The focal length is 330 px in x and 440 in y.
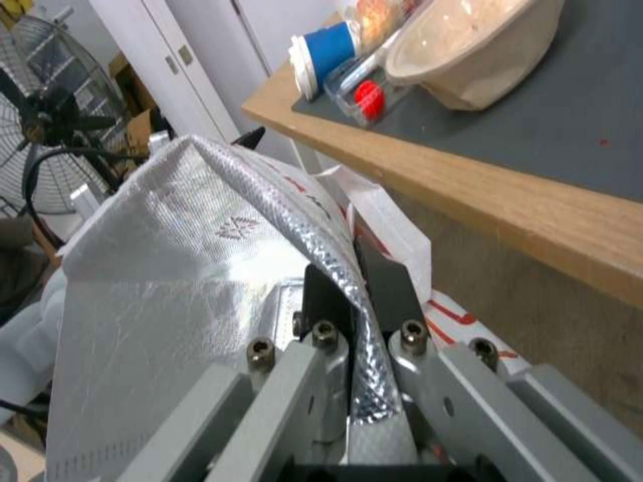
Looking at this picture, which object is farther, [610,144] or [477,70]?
[477,70]

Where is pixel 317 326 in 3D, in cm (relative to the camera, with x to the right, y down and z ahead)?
(-0.2, 2.0, 10.1)

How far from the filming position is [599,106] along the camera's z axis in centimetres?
23.8

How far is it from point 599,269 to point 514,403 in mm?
157

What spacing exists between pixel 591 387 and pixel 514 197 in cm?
77.6

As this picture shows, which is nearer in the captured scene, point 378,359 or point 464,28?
point 378,359

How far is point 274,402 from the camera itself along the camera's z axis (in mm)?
73

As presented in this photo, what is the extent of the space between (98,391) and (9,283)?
6.181 ft

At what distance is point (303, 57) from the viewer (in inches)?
21.64

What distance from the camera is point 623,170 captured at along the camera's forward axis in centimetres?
19.9

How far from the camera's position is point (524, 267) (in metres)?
1.008

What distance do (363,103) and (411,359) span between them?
34.8 centimetres

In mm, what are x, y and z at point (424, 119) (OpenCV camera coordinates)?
(113, -103, 361)

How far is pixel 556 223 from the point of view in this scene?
0.202 meters

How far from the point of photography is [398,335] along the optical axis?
10.0 centimetres

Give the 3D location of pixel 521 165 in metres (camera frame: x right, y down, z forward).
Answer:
(0.151, -0.045, 0.246)

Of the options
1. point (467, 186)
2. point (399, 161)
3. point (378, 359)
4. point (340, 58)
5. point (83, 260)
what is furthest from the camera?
point (340, 58)

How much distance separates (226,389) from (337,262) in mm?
47

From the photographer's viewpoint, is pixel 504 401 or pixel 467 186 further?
pixel 467 186

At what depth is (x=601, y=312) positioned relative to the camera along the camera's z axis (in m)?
0.831

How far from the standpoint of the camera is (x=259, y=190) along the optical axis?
12.5 cm

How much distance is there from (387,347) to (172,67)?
1.084 metres

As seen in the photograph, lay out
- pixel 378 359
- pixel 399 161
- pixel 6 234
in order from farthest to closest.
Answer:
1. pixel 6 234
2. pixel 399 161
3. pixel 378 359
